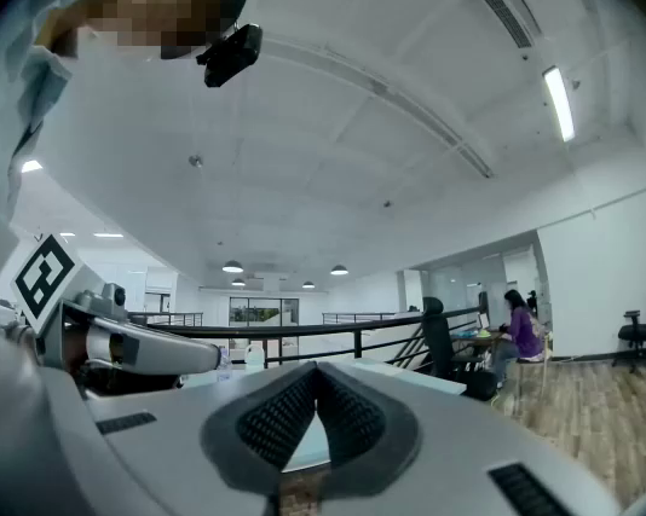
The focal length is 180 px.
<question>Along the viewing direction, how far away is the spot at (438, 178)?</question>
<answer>342 centimeters</answer>
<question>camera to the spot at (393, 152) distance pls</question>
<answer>293 centimeters</answer>
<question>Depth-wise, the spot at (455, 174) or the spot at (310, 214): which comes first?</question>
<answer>the spot at (455, 174)</answer>
